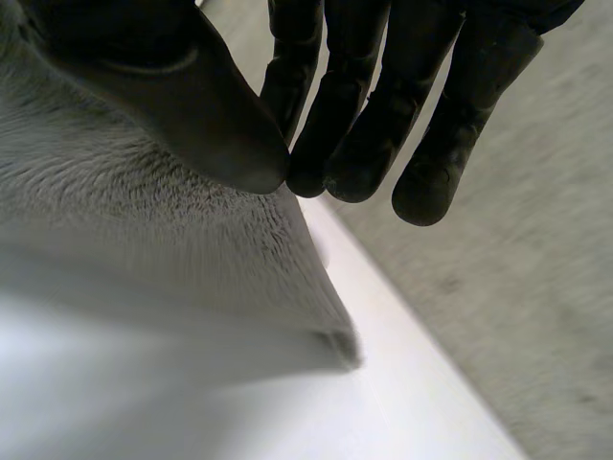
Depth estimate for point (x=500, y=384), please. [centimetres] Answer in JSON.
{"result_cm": 50}
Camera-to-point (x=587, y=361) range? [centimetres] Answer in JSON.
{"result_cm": 45}
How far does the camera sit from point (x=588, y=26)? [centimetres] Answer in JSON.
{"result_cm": 47}
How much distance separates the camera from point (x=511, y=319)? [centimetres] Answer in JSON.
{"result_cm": 50}
